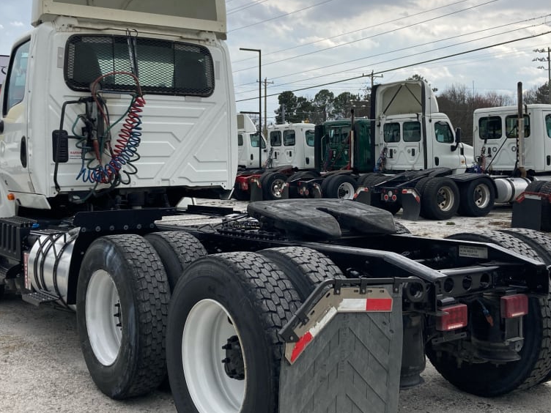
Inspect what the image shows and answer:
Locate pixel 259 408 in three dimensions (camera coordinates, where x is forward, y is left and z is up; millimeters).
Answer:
(2854, 66, -844)

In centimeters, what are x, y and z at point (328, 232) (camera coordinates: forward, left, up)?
(398, -31, -15)

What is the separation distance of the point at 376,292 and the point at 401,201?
13895 mm

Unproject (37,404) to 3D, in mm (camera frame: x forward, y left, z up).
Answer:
(4124, 1441, -1199)

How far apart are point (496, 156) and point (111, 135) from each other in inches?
581

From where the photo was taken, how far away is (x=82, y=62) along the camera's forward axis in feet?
18.0

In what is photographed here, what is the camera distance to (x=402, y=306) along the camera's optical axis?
10.0 ft

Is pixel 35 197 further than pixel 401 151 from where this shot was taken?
No

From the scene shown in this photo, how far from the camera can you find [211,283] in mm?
3228

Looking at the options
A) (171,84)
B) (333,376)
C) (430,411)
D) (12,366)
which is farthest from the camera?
(171,84)

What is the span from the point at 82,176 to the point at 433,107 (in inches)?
570

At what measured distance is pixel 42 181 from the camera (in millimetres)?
5428

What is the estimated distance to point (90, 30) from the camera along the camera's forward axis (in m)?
5.55

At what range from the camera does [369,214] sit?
14.0 ft

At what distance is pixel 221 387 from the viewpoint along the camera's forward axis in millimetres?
3466

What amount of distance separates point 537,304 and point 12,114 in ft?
15.1

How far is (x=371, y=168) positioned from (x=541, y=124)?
487cm

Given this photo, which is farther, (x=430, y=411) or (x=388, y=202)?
(x=388, y=202)

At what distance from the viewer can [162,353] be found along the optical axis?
400cm

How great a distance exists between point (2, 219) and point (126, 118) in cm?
173

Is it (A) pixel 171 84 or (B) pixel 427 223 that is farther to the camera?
(B) pixel 427 223

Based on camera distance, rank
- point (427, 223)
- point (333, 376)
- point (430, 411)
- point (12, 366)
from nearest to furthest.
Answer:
1. point (333, 376)
2. point (430, 411)
3. point (12, 366)
4. point (427, 223)

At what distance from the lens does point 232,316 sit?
10.0 feet
